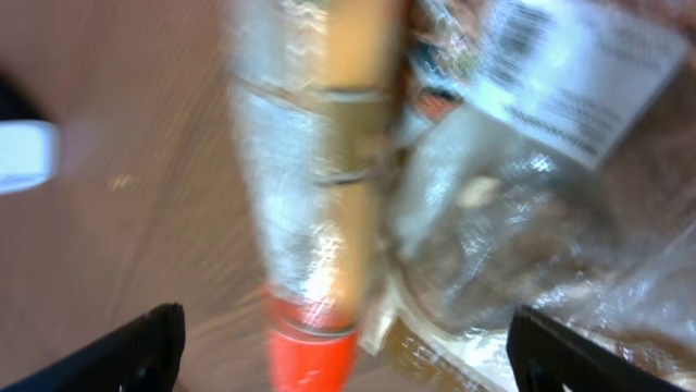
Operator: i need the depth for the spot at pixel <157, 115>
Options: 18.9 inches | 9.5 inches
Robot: 9.5 inches
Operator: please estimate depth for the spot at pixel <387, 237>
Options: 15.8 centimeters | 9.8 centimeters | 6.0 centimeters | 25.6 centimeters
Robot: 15.8 centimeters
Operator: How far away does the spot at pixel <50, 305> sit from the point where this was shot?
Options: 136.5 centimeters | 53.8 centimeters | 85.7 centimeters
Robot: 53.8 centimeters
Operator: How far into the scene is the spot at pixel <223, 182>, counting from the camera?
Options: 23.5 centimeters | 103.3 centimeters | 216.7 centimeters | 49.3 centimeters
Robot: 23.5 centimeters
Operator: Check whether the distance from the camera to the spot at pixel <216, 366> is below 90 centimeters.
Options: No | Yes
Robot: Yes
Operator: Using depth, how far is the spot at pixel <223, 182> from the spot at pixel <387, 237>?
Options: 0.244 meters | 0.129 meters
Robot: 0.129 meters
